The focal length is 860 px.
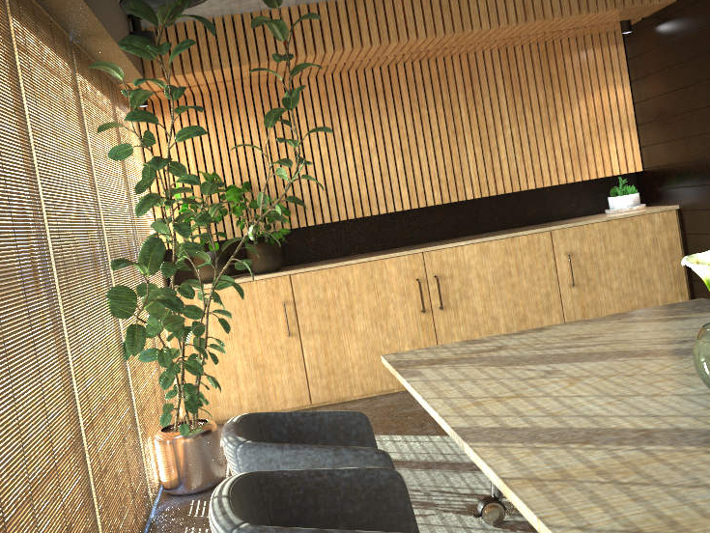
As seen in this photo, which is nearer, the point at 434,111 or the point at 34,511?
the point at 34,511

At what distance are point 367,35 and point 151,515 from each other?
165 inches

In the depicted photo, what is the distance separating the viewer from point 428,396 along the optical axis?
3.48 metres

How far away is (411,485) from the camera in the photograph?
17.4ft

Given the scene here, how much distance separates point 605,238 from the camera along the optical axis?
808cm

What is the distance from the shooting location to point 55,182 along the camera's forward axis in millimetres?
4245

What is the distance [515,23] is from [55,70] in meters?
4.15

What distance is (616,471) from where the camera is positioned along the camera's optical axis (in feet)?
7.50

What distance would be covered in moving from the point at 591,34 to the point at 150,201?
5275 millimetres

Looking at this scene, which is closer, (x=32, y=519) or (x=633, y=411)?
(x=633, y=411)

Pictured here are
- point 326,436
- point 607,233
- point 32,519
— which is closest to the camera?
point 32,519

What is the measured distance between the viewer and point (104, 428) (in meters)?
4.47

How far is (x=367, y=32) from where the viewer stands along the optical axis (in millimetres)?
7205

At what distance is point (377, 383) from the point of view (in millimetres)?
7894

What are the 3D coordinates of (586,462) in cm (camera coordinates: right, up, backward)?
(64, -54, -240)

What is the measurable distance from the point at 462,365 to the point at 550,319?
4.27m

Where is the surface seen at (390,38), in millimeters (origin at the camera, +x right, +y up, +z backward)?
(302, 1936, -7227)

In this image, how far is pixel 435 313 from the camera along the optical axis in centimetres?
793

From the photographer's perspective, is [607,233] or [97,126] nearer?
[97,126]

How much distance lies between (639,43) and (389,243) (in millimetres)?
3095

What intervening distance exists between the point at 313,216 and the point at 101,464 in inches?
182

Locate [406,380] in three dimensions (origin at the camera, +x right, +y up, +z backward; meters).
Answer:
(0.23, -0.51, -3.85)

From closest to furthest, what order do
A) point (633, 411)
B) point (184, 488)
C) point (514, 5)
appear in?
point (633, 411), point (184, 488), point (514, 5)
